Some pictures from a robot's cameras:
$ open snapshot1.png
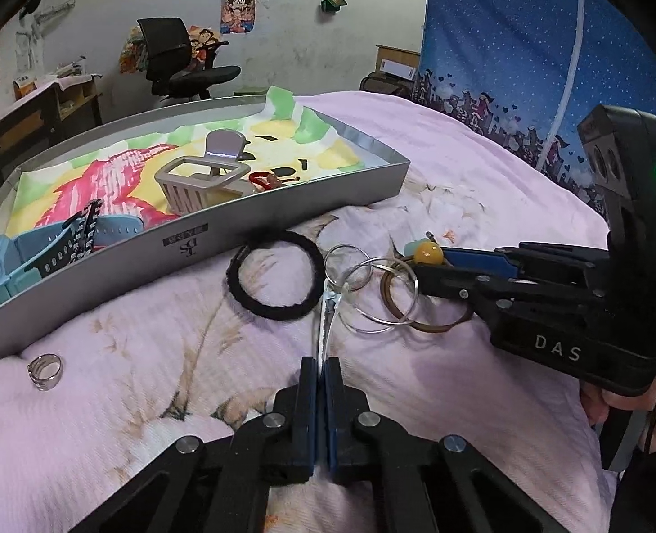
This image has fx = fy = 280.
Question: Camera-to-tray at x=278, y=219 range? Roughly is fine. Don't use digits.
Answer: Sixteen centimetres

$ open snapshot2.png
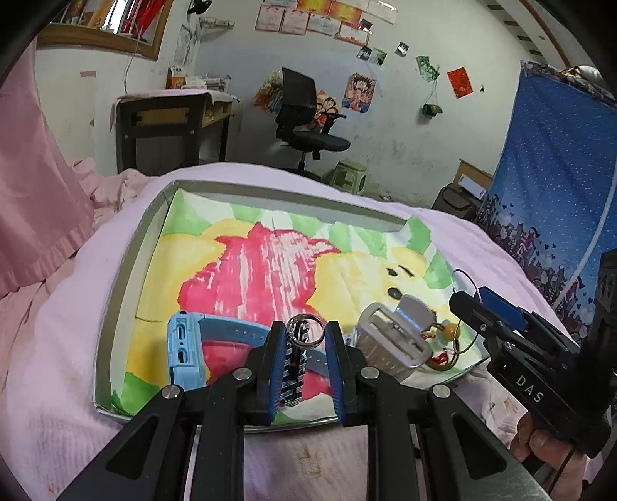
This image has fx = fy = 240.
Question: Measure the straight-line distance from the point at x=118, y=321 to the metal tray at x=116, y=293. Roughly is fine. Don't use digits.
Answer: Two centimetres

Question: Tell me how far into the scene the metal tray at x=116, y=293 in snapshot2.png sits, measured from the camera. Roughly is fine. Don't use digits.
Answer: Twelve centimetres

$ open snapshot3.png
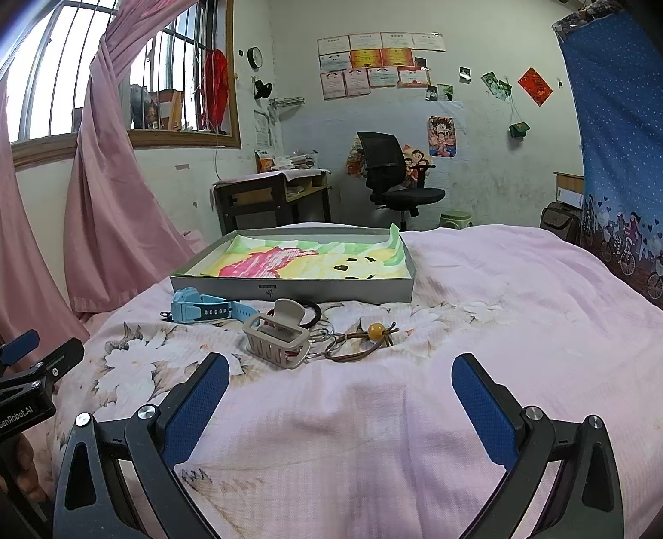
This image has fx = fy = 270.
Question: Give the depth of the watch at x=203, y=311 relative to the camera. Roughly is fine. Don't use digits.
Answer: Twenty-seven centimetres

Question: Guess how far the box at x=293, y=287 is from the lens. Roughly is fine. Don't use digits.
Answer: Thirty-two centimetres

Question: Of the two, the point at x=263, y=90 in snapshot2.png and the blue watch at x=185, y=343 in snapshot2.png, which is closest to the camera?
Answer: The blue watch at x=185, y=343 in snapshot2.png

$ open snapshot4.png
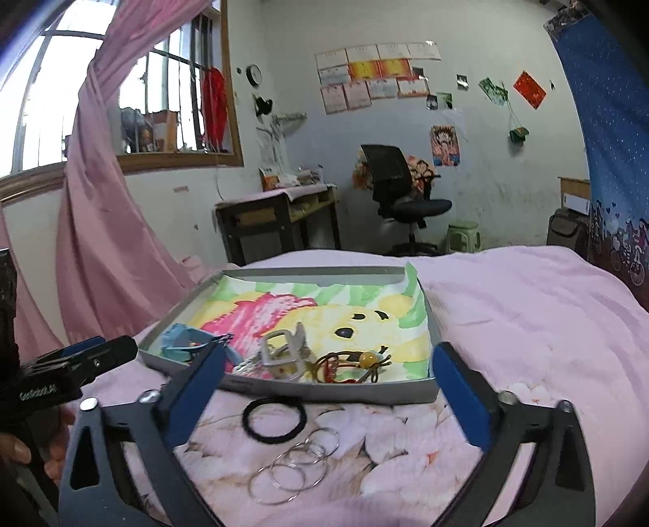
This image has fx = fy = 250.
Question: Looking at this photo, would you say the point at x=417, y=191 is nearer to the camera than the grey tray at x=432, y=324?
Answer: No

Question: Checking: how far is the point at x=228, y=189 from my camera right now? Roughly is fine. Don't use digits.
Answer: One hundred twenty-seven centimetres

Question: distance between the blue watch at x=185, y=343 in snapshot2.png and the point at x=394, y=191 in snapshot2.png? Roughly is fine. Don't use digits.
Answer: Two hundred fifty-nine centimetres

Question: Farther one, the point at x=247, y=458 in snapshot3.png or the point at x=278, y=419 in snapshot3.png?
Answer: The point at x=278, y=419 in snapshot3.png

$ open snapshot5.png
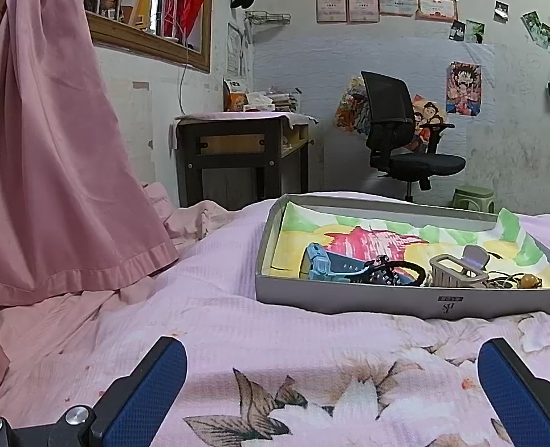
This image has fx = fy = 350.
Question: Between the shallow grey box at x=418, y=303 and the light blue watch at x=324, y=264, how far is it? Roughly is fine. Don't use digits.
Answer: Nine centimetres

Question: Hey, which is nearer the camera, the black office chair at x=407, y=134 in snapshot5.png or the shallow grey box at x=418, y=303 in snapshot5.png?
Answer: The shallow grey box

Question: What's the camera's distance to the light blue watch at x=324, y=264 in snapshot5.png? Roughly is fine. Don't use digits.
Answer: Twenty-nine centimetres

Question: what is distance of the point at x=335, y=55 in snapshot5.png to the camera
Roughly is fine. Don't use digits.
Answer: Two hundred ten centimetres

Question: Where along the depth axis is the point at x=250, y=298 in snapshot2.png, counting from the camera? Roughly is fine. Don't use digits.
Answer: Nineteen centimetres

